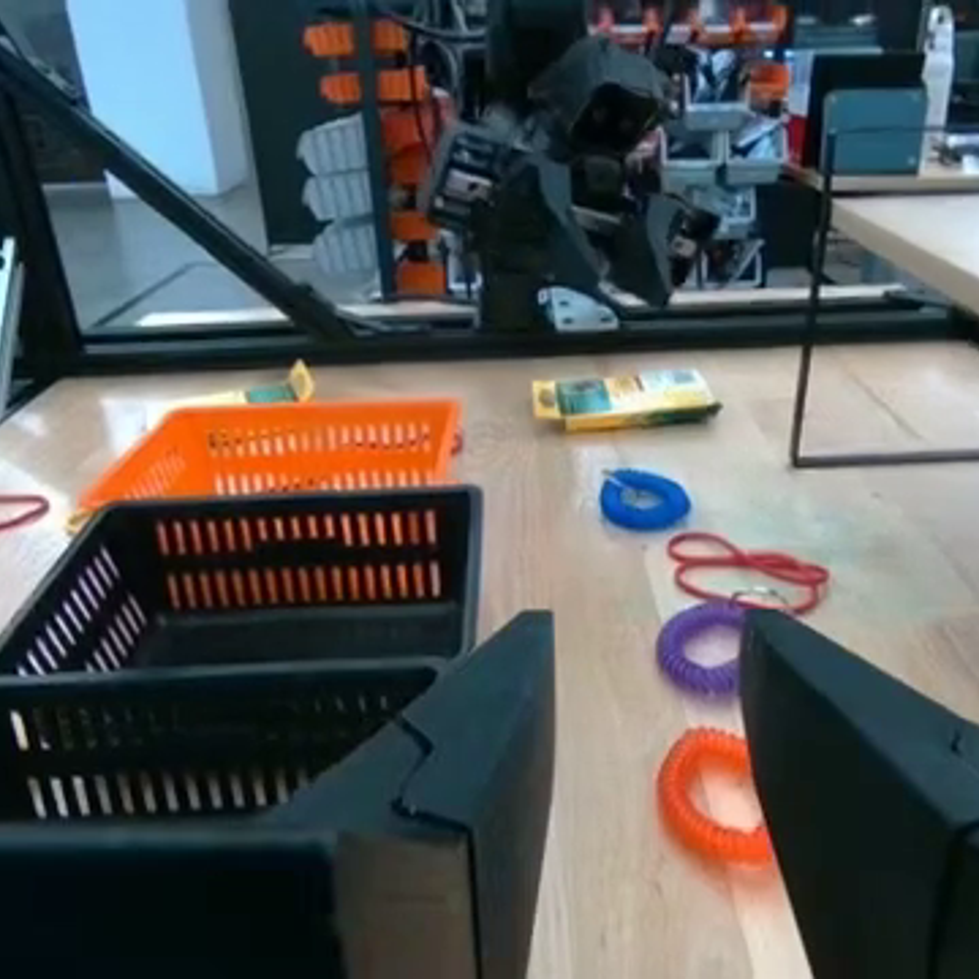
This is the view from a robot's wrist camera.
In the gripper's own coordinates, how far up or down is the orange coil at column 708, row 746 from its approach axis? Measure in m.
For the arm to point straight at the orange coil at column 708, row 746, its up/down shift in the gripper's frame is 0.132 m down.

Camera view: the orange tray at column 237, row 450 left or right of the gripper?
Left, as far as I can tell.

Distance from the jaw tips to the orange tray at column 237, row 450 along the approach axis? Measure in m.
0.350 m along the approach axis.

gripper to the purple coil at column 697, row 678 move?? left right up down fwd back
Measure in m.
Approximately 0.042 m to the right, 0.128 m down and 0.192 m forward.

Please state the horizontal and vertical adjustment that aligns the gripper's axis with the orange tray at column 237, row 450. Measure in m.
To center the orange tray at column 237, row 450 on the tool axis, the gripper moves 0.183 m to the left and 0.088 m down.

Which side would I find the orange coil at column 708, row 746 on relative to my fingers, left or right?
Confirmed: right.

